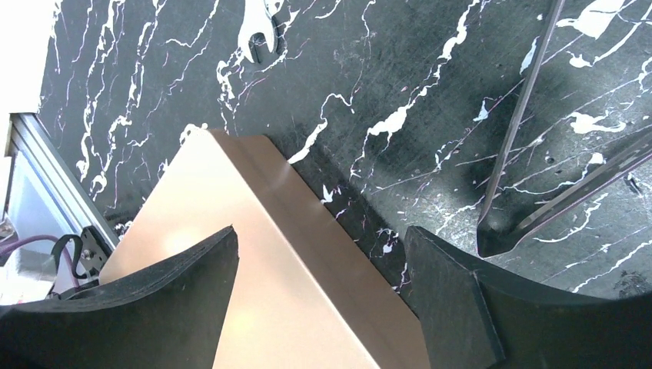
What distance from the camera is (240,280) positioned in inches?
8.52

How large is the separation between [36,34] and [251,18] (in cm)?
34.7

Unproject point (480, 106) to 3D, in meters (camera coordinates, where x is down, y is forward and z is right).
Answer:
(-0.045, 0.183, 0.085)

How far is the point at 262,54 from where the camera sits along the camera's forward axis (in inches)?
9.75

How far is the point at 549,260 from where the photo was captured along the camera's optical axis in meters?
0.18

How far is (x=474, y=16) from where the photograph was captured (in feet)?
0.57

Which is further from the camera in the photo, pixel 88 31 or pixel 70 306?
pixel 88 31

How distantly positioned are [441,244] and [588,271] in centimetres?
11.8

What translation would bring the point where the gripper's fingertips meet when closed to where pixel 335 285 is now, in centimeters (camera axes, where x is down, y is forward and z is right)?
(3.8, 4.7, 0.7)

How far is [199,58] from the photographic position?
0.28 meters

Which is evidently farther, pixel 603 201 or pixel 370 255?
pixel 370 255

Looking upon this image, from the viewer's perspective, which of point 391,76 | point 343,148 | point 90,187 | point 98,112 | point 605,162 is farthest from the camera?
point 90,187

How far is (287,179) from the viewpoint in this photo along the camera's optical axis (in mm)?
239

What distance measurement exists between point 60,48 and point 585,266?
0.54 m

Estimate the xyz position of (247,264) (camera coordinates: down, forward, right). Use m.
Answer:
(0.049, 0.211, -0.050)

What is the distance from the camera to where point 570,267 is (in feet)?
0.58

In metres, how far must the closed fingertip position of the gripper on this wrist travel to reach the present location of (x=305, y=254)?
0.05

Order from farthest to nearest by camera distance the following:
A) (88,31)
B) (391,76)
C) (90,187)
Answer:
(90,187) → (88,31) → (391,76)

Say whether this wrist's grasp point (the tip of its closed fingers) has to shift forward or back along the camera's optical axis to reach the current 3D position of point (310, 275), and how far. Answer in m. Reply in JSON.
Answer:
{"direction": "forward", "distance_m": 0.039}

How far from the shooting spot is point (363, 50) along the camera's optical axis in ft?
0.69

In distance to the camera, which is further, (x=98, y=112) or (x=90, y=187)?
(x=90, y=187)

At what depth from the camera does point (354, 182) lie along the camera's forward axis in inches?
9.15

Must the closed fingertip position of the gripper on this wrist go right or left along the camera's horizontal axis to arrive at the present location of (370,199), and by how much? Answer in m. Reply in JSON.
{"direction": "right", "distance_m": 0.032}

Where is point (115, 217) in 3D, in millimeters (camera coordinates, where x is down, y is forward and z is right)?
(37, 410, -262)

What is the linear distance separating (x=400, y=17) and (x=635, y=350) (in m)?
0.19

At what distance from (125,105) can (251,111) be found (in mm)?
177

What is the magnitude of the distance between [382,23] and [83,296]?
0.20m
